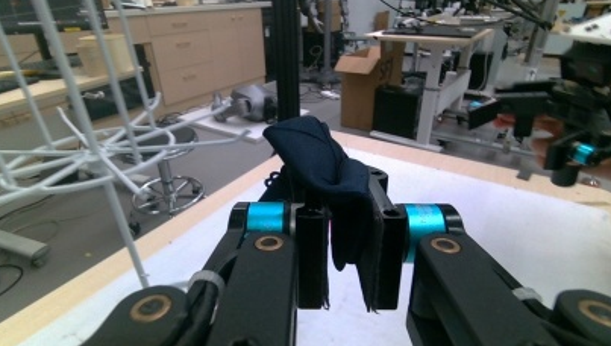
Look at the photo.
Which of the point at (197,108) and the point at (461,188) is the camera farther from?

It would be the point at (197,108).

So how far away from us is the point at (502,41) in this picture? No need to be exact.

2.9 metres from the camera.

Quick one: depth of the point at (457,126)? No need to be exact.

Somewhere near 2.5 metres.

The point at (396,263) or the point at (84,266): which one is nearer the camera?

That's the point at (396,263).

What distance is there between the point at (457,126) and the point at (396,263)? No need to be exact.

Somewhere around 2.7 metres.

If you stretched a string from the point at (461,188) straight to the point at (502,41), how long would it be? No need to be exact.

~3.1 metres

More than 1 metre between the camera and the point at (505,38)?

yes

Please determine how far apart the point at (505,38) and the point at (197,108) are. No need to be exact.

My estimate is 2.8 metres.

